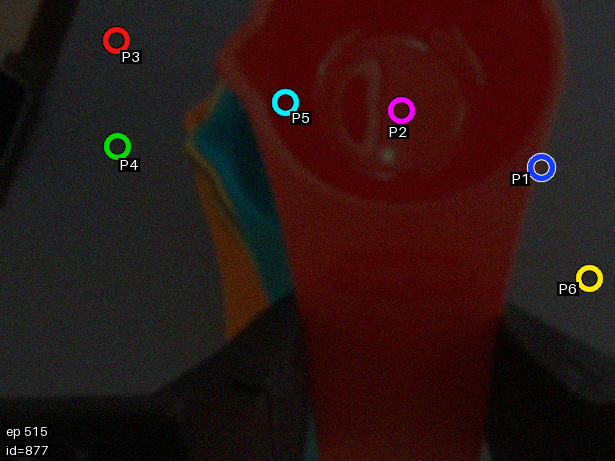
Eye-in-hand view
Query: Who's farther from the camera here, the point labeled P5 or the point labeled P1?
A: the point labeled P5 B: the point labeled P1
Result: B: the point labeled P1
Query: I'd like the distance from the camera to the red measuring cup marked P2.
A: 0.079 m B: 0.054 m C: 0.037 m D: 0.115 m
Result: A: 0.079 m
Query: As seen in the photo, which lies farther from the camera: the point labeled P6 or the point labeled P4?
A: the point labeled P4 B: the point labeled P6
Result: A: the point labeled P4
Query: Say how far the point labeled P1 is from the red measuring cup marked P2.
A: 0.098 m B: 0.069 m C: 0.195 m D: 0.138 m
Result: D: 0.138 m
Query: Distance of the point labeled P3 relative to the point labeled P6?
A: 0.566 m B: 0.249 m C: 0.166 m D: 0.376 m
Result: B: 0.249 m
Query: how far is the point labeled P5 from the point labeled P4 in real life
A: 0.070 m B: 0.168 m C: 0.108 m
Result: B: 0.168 m
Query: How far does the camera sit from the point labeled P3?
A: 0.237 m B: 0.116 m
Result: A: 0.237 m
